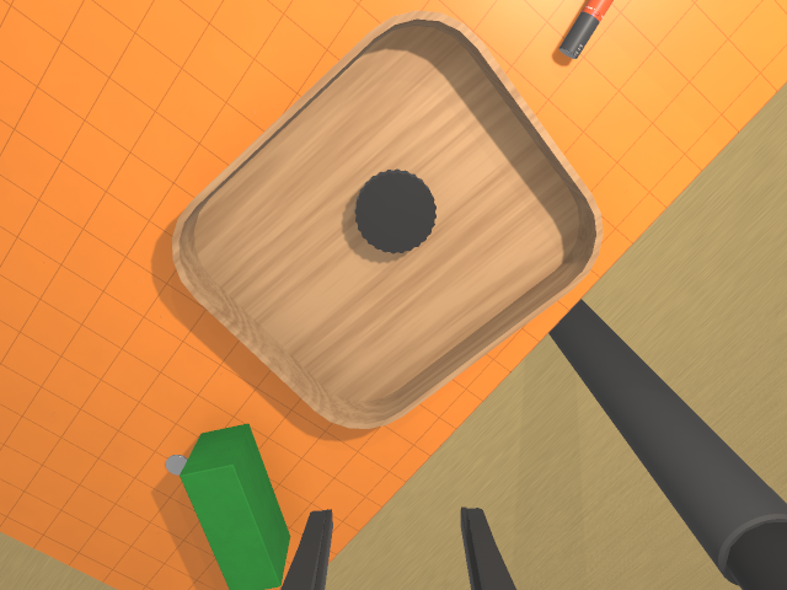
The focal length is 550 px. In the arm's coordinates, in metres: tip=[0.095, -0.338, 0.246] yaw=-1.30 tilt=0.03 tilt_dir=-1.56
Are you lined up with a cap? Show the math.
Cap: pixel (395, 212)
Going straight down, the gripper lands at: (381, 213)
Error right in the image ≈ 0.009 m
Error up in the image ≈ 0.000 m
Image right, in the arm's axes = (cos(yaw), sin(yaw)) = (cos(-1.30), sin(-1.30)) = (0.267, -0.964)
Image up, in the arm's axes = (-sin(yaw), cos(yaw)) = (0.964, 0.267)
Move = error right × image right + error up × image up = 0.009 × (0.267, -0.964) + 0.000 × (0.964, 0.267) = (0.002, -0.009) m
Goal = tip + move = (0.095, -0.338) + (0.002, -0.009) = (0.097, -0.347) m
Distance to move = √(0.002² + (-0.009)²) = 0.009 m
Lined up (within 0.02 m)? 0.009 < 0.02, so yes
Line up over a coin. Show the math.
Coin: pixel (176, 464)
Going straight down, the gripper lands at: (381, 213)
Error right in the image ≈ -0.185 m
Error up in the image ≈ -0.221 m
Image right, in the arm's axes = (cos(yaw), sin(yaw)) = (cos(-1.30), sin(-1.30)) = (0.267, -0.964)
Image up, in the arm's axes = (-sin(yaw), cos(yaw)) = (0.964, 0.267)
Move = error right × image right + error up × image up = -0.185 × (0.267, -0.964) + (-0.221) × (0.964, 0.267) = (-0.262, 0.119) m
Goal = tip + move = (0.095, -0.338) + (-0.262, 0.119) = (-0.167, -0.219) m
Distance to move = √((-0.262)² + 0.119²) = 0.288 m
Lined up already (within 0.02 m)? 0.288 ≥ 0.02, so no
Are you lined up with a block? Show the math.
Block: pixel (237, 508)
Going straight down, the gripper lands at: (381, 213)
Error right in the image ≈ -0.119 m
Error up in the image ≈ -0.223 m
Image right, in the arm's axes = (cos(yaw), sin(yaw)) = (cos(-1.30), sin(-1.30)) = (0.267, -0.964)
Image up, in the arm's axes = (-sin(yaw), cos(yaw)) = (0.964, 0.267)
Move = error right × image right + error up × image up = -0.119 × (0.267, -0.964) + (-0.223) × (0.964, 0.267) = (-0.247, 0.055) m
Goal = tip + move = (0.095, -0.338) + (-0.247, 0.055) = (-0.152, -0.283) m
Distance to move = √((-0.247)² + 0.055²) = 0.253 m
Lined up (within 0.02 m)? 0.253 ≥ 0.02, so no
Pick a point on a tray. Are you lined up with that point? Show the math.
Tray: pixel (357, 294)
Going straight down, the gripper lands at: (381, 213)
Error right in the image ≈ -0.021 m
Error up in the image ≈ -0.067 m
Image right, in the arm's axes = (cos(yaw), sin(yaw)) = (cos(-1.30), sin(-1.30)) = (0.267, -0.964)
Image up, in the arm's axes = (-sin(yaw), cos(yaw)) = (0.964, 0.267)
Move = error right × image right + error up × image up = -0.021 × (0.267, -0.964) + (-0.067) × (0.964, 0.267) = (-0.070, 0.002) m
Goal = tip + move = (0.095, -0.338) + (-0.070, 0.002) = (0.025, -0.336) m
Distance to move = √((-0.070)² + 0.002²) = 0.070 m
Lined up (within 0.02 m)? 0.070 ≥ 0.02, so no
